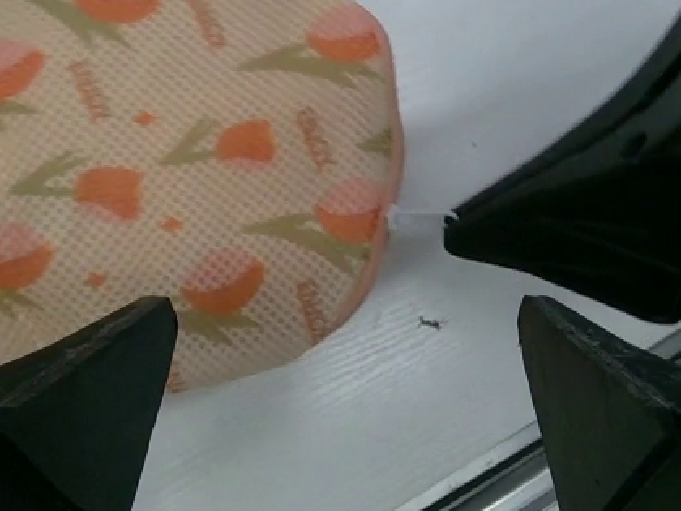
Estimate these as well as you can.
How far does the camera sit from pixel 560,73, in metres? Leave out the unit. 0.334
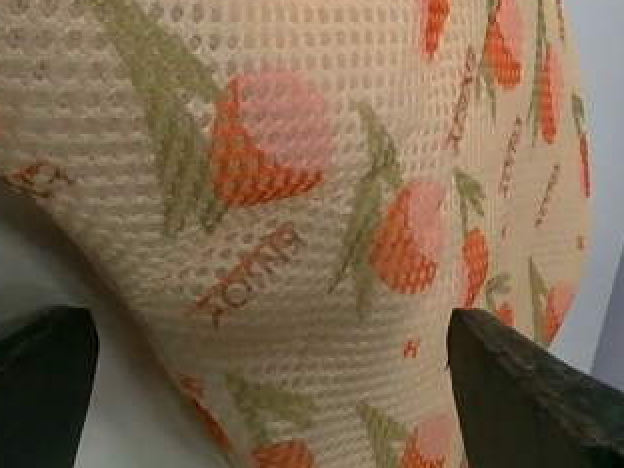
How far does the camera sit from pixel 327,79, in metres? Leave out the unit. 0.121
